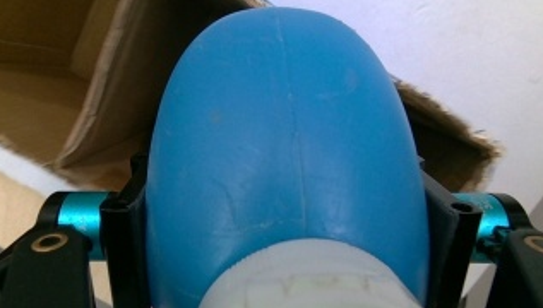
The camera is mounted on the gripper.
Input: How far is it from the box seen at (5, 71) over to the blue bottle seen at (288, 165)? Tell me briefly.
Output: Around 225 mm, point to point.
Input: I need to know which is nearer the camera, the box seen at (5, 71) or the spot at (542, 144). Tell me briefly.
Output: the box seen at (5, 71)
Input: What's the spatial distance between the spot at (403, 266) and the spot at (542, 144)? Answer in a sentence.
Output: I get 298 mm.
